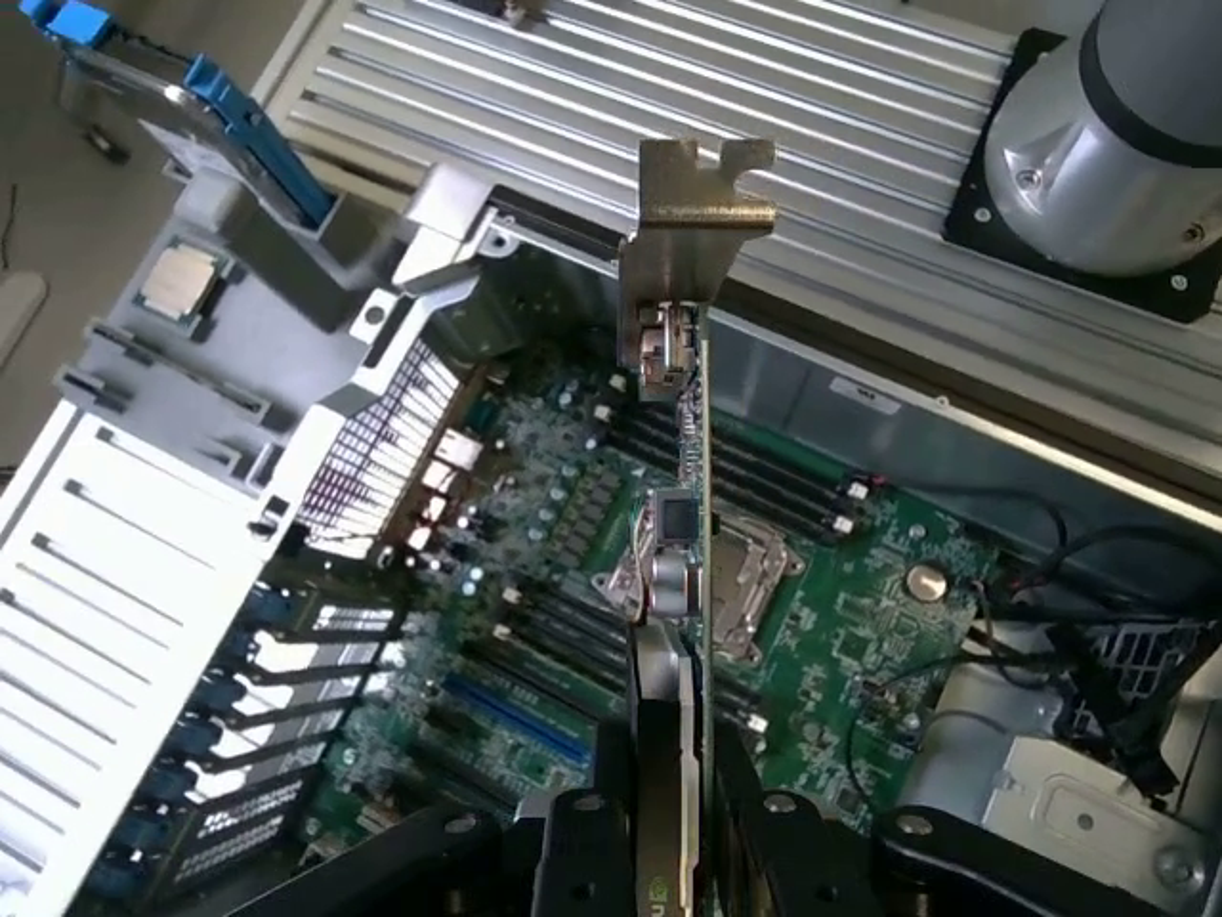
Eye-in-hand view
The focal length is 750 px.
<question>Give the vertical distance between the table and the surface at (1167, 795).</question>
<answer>4.1 inches.</answer>
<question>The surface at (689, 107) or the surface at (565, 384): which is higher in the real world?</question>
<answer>The surface at (565, 384).</answer>
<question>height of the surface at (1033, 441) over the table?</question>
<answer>6.9 inches.</answer>
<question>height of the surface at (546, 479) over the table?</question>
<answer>0.9 inches.</answer>
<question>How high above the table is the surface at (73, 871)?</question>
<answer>6.9 inches.</answer>
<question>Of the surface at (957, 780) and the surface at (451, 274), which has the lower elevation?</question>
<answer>The surface at (957, 780).</answer>
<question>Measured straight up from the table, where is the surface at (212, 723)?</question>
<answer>5.4 inches.</answer>
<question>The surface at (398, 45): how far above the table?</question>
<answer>0.0 inches.</answer>
